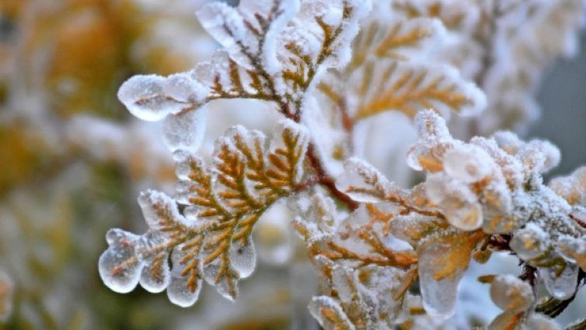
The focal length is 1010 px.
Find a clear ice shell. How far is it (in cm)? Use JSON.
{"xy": [435, 288], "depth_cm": 22.1}
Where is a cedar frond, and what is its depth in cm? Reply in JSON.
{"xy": [207, 215], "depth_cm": 24.1}
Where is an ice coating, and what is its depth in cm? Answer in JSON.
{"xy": [148, 98], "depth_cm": 23.2}
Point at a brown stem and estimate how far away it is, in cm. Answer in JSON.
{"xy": [328, 179], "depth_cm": 25.9}
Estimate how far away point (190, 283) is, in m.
0.24
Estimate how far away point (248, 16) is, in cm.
22.9
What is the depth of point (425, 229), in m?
0.23
